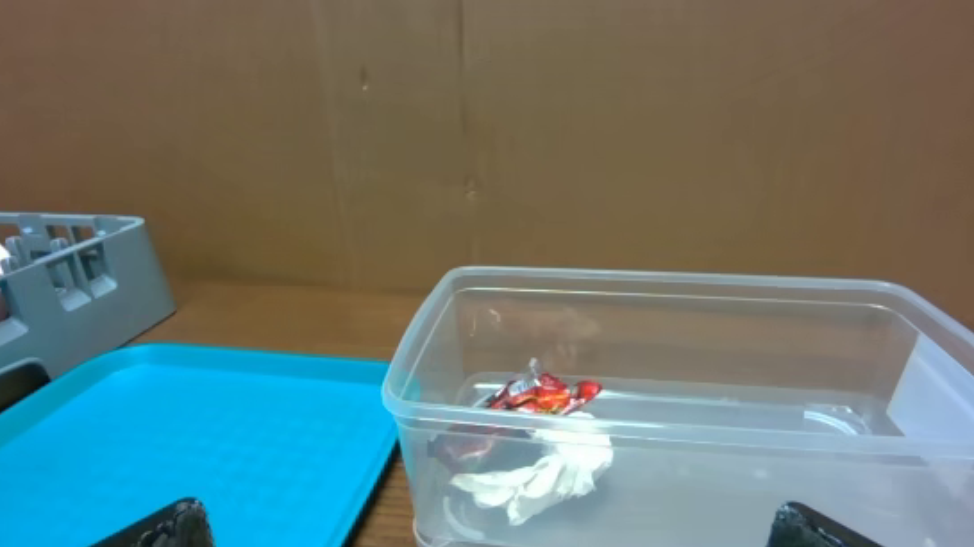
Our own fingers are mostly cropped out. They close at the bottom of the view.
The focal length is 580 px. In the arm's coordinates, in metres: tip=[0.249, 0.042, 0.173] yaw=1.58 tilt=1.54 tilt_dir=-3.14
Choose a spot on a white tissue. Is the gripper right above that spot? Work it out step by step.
White tissue: at (520, 490)
Where the gripper would land: below the image
Error right in the image ≈ 0.014 m
Error up in the image ≈ 0.152 m
Image right, in the arm's axes = (cos(yaw), sin(yaw)) = (cos(1.58), sin(1.58)) = (-0.009, 1.000)
Image up, in the arm's axes = (-sin(yaw), cos(yaw)) = (-1.000, -0.009)
Move = error right × image right + error up × image up = 0.014 × (-0.009, 1.000) + 0.152 × (-1.000, -0.009) = (-0.152, 0.013) m
Goal = tip + move = (0.249, 0.042) + (-0.152, 0.013) = (0.097, 0.055) m
Length of the move = √((-0.152)² + 0.013²) = 0.153 m
Lined up (within 0.02 m)? 0.153 ≥ 0.02, so no
